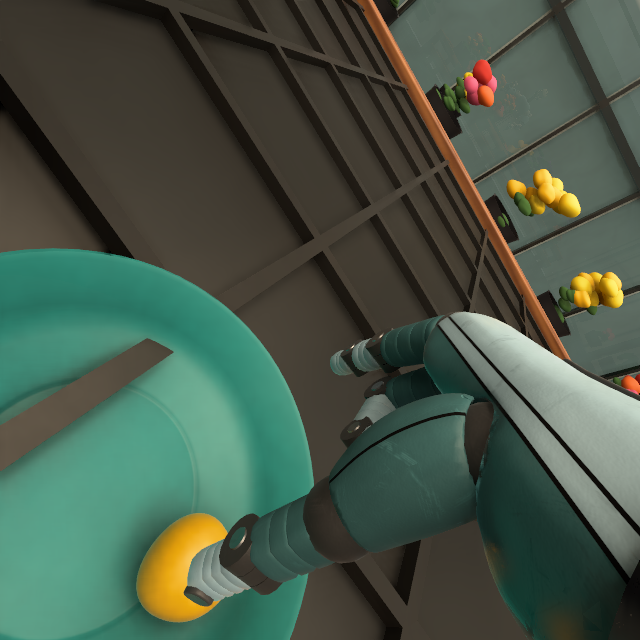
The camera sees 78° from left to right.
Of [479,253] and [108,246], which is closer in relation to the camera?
[108,246]

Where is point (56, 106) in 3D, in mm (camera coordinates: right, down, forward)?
(-185, -150, 275)

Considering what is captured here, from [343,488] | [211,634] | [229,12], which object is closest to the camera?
[343,488]

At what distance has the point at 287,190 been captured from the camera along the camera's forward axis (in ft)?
1.424

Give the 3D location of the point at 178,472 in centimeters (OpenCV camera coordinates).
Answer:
(-8.3, 9.0, 23.1)

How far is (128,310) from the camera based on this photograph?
0.730 ft

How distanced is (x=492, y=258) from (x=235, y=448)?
1.369 metres

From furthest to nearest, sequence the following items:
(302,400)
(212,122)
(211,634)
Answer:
(212,122), (302,400), (211,634)

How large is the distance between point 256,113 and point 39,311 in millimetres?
400

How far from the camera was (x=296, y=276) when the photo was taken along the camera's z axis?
0.417m

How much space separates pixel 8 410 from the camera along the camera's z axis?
182mm

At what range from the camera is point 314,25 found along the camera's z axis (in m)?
0.850

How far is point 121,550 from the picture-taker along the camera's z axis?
0.194 metres

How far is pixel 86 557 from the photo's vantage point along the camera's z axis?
0.182m

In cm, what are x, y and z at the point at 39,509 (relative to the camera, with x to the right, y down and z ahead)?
(-12.6, 8.5, 17.6)

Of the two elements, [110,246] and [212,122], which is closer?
[110,246]

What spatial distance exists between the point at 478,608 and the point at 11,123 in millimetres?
603

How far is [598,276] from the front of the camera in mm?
2024

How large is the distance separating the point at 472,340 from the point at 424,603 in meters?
0.377

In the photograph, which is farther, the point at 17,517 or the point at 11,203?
the point at 11,203

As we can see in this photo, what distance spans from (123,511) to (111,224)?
0.552 ft

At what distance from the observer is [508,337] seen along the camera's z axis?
0.094 meters

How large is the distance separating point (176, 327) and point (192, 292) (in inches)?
1.04
